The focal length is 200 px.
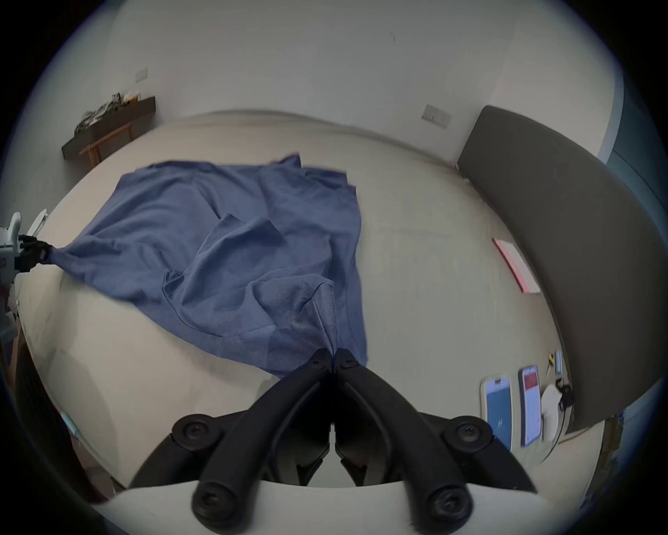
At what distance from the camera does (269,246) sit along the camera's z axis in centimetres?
27.0

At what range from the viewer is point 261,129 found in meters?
0.681

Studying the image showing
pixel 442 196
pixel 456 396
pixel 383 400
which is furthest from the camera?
pixel 442 196

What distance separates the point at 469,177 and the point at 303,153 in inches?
37.06

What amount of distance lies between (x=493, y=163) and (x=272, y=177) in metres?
1.029

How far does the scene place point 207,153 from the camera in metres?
0.474

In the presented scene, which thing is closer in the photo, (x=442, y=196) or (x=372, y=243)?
(x=372, y=243)

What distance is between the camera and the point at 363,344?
23.0 centimetres

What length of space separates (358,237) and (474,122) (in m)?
1.283

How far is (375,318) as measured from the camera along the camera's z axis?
0.847 ft

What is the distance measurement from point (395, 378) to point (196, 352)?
0.242m

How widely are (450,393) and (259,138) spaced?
2.869 ft

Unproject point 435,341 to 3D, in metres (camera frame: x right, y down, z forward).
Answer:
(0.149, 0.108, 0.252)

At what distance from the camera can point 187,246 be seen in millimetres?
248

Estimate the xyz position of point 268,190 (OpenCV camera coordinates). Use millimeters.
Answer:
(-128, -151, 350)

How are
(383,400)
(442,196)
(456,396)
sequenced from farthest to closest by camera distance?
(442,196) → (456,396) → (383,400)

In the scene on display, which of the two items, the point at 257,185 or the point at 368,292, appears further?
the point at 257,185

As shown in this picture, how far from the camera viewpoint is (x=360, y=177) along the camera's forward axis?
20.14 inches

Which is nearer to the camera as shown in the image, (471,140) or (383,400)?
(383,400)

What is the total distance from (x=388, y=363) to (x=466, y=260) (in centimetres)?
31.9

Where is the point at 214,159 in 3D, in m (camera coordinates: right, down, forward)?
(-0.348, -0.317, 0.451)

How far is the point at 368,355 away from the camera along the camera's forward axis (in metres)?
0.224

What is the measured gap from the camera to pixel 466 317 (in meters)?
0.289
